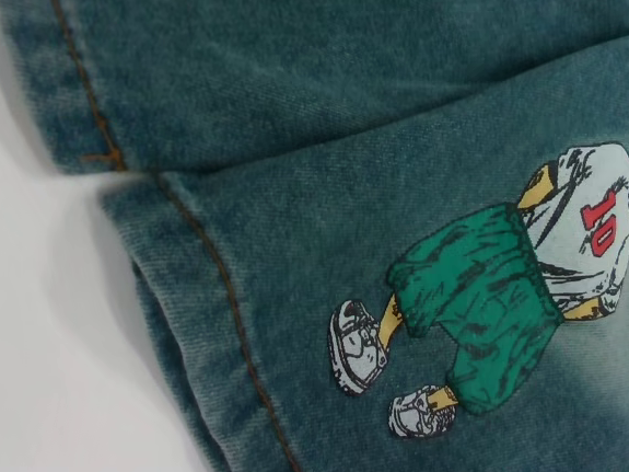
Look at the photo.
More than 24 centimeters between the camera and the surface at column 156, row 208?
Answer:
no
